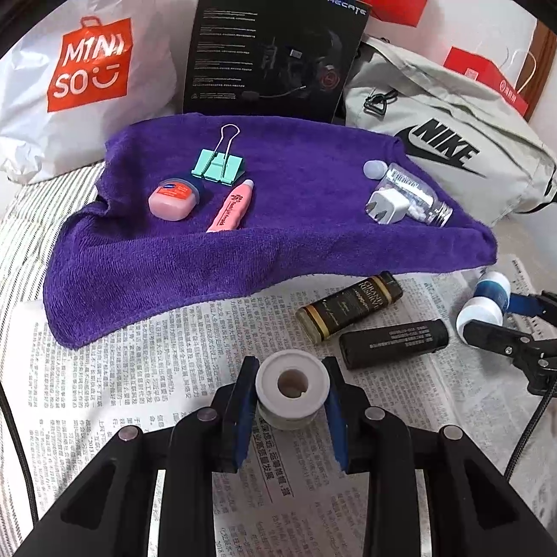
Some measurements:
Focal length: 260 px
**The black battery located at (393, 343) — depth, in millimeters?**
Its depth is about 143 millimeters.

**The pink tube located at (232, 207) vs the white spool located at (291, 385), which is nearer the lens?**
That would be the white spool.

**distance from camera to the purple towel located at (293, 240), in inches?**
It's 5.5 inches away.

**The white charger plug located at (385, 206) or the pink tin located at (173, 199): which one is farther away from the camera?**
The farther one is the white charger plug.

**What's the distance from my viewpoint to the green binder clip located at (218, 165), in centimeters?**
20.2 centimeters, roughly.

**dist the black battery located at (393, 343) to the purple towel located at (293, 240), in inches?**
approx 3.2 inches

